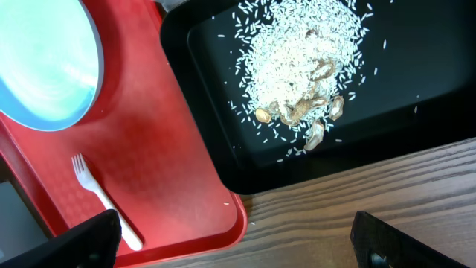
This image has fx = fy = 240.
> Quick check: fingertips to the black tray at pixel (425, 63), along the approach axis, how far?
That'd be 14.9 centimeters.
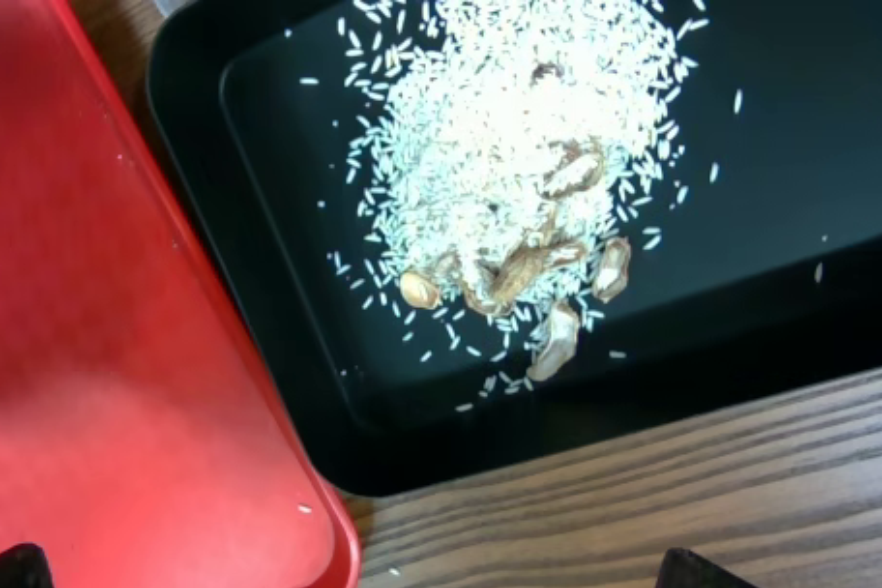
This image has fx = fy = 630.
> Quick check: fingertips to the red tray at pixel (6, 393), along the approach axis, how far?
That'd be 19.9 centimeters.
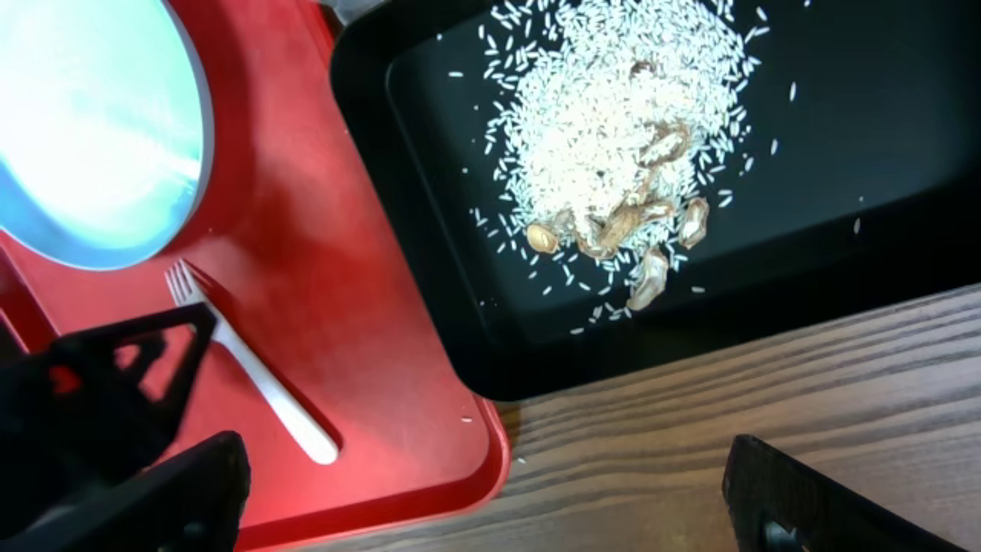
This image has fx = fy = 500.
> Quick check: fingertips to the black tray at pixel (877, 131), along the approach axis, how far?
That'd be 14.9 centimeters.
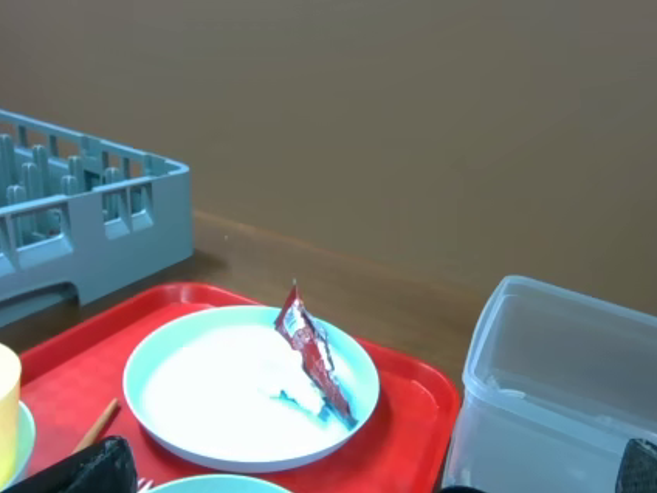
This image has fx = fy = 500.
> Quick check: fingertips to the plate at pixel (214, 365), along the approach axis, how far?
That'd be 26.4 centimeters.
